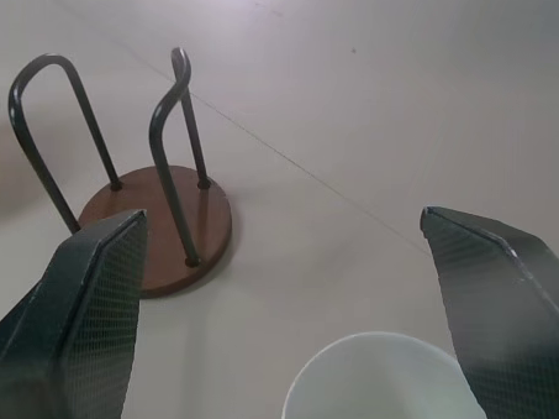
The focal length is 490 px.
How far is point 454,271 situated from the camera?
92 mm

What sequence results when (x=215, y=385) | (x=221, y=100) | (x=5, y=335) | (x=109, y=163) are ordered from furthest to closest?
(x=221, y=100) > (x=109, y=163) > (x=215, y=385) > (x=5, y=335)

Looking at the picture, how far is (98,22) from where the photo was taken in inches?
19.99

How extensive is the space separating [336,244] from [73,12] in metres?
0.421

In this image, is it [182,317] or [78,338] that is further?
[182,317]

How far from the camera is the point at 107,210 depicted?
1.062 ft

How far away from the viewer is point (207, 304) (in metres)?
0.290

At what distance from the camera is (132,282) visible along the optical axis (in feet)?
0.285

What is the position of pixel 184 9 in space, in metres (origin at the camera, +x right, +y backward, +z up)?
(-0.105, -0.518, 0.221)

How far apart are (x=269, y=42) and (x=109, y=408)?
44.0 centimetres

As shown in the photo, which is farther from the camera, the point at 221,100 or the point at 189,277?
the point at 221,100

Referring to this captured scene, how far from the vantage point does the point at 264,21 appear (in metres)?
0.495

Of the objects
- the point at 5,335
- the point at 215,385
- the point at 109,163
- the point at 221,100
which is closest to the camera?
the point at 5,335

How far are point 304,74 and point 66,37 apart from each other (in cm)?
26.2

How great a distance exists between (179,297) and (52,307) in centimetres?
23.4

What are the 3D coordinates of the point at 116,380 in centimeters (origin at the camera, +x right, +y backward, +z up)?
(-2.6, -7.6, -2.7)

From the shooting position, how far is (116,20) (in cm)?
50.8

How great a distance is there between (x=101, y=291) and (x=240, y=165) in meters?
0.295

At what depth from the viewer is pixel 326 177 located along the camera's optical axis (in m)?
0.355

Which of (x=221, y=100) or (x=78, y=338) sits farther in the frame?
(x=221, y=100)

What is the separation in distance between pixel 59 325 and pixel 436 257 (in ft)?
0.232

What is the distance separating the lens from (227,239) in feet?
1.031

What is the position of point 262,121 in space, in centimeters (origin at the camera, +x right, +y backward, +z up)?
(-1.4, -39.4, 7.2)
